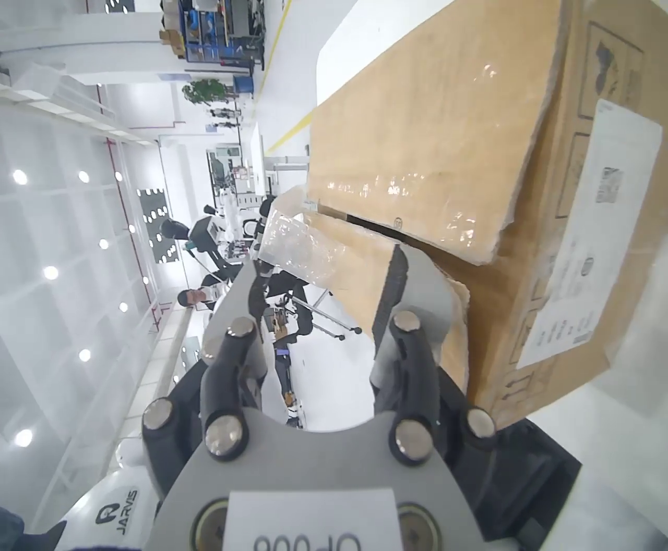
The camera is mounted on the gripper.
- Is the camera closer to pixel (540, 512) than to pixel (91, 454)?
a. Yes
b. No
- a
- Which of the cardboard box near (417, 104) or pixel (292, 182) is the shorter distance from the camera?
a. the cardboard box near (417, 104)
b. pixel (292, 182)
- a
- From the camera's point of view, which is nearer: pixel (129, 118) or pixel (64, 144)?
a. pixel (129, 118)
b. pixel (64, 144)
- b
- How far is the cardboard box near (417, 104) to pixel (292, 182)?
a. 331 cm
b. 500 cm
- a
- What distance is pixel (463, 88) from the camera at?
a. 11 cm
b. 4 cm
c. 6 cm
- a
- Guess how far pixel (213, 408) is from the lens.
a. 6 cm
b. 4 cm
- a
